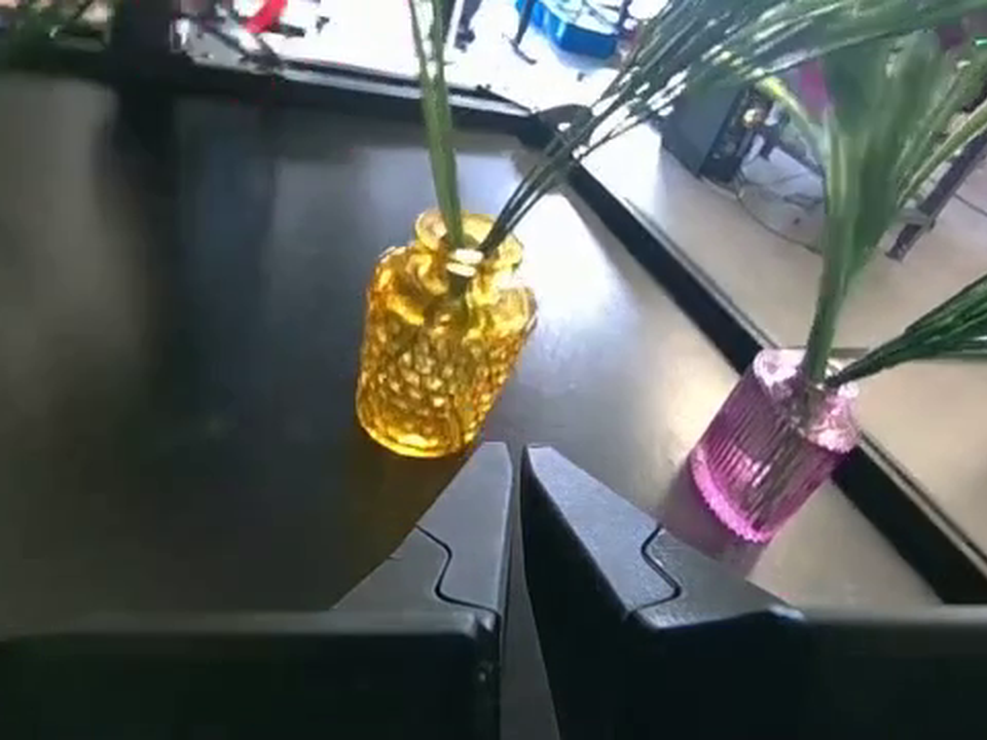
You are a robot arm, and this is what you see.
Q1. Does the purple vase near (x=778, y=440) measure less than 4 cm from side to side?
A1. No.

